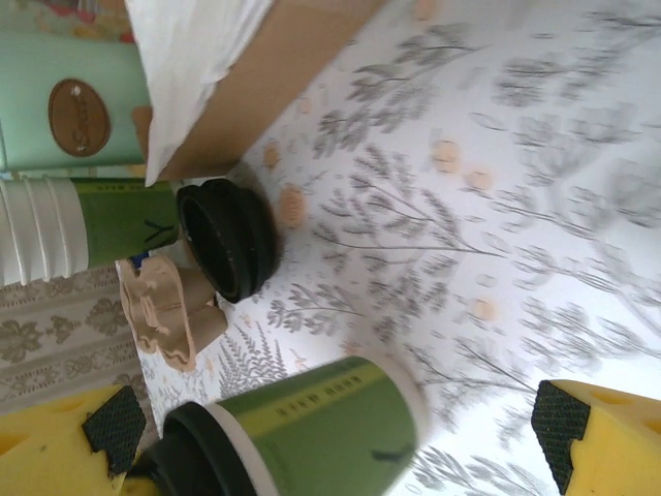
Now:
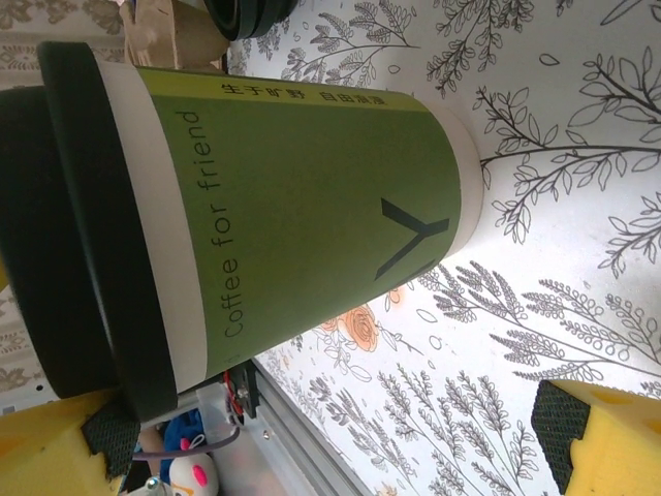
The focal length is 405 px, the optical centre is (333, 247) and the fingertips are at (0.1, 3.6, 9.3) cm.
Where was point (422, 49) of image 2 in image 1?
[367, 317]
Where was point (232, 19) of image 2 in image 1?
[233, 291]
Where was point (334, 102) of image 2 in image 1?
[335, 396]
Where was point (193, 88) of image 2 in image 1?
[266, 420]
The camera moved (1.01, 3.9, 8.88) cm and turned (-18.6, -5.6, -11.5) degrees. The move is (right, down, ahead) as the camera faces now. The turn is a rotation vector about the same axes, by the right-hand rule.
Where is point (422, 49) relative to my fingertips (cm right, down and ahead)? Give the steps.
Same point in image 1: (367, 317)
Lens distortion: small
With the camera's turn undone = (367, 317) rotated by (18.6, 5.6, 11.5) degrees = (406, 195)
Shift in y = 195 - 49 = 146 px
Pixels from centre = 195 - 247 = -52 px
Depth = (focal length × move down - pixels from centre × move ahead) / shift = (405 × 3.9 - (-52) × 8.88) / 146 = (1579.5 - (-461.76)) / 146 = 2041.26 / 146 = 14.0 cm
Right of the camera = (x - centre x) × depth / focal length = (422 - 333) × 14.0 / 405 = 3.1 cm
Down from the camera = (y - centre y) × depth / focal length = (49 - 247) × 14.0 / 405 = -6.8 cm
From the fingertips = (right, down, depth) - fingertips = (3.1, -6.8, 14.0) - (0.1, 3.6, 9.3) = (3.0, -10.4, 4.7) cm
Would the fingertips close on that exact spot? no
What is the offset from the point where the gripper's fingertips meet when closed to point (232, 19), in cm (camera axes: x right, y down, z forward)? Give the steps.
Same point in image 1: (233, 291)
Lens distortion: small
With the camera's turn undone = (233, 291) rotated by (18.6, 5.6, 11.5) degrees = (279, 142)
Shift in y = 142 - 19 = 123 px
Pixels from centre = 142 - 247 = -105 px
Depth = (focal length × move down - pixels from centre × move ahead) / shift = (405 × 3.9 - (-105) × 8.88) / 123 = (1579.5 - (-932.4)) / 123 = 2511.9 / 123 = 20.4 cm
Right of the camera ≈ -5.1 cm
Down from the camera ≈ -11.7 cm
From the fingertips = (right, down, depth) - fingertips = (-5.1, -11.7, 20.4) - (0.1, 3.6, 9.3) = (-5.2, -15.3, 11.1) cm
Would the fingertips close on that exact spot? no
